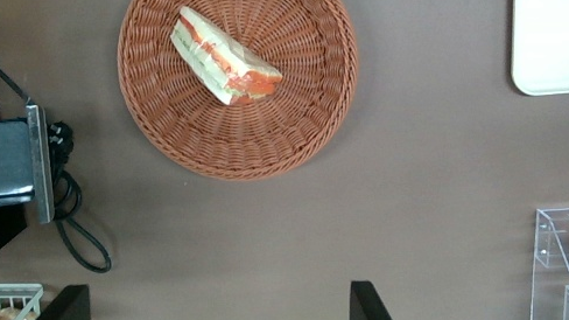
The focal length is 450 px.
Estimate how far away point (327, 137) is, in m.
0.569
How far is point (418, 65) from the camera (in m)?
0.604
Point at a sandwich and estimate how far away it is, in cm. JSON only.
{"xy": [222, 61], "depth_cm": 49.1}
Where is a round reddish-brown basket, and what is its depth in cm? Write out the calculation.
Position in the image: (294, 115)
Edge pixels: (117, 60), (357, 60)
Apparent span = 357 - 117 = 240 px
Actual span ≈ 29.2 cm
Depth = focal length * actual span / apparent span = 450 * 29.2 / 240 = 54.8 cm
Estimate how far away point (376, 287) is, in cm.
67.3
